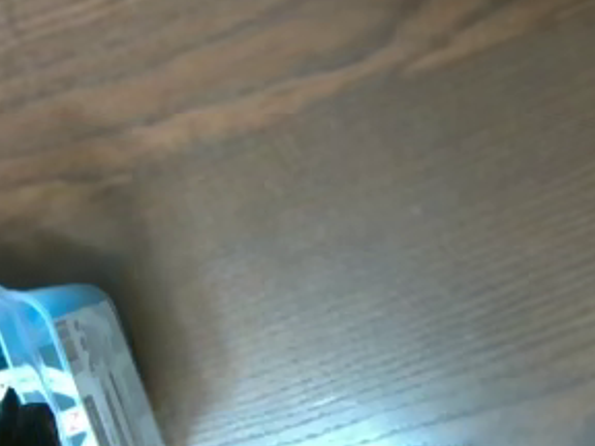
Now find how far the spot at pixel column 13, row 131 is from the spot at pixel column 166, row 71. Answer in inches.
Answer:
3.2in
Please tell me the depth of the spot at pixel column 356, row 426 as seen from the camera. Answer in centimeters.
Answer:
32.0cm
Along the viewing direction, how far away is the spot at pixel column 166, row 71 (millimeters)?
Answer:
330mm
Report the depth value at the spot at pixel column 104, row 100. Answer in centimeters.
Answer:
33.6cm
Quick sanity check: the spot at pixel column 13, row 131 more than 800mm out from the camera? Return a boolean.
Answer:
false
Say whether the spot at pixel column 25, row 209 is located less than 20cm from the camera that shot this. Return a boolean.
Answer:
false
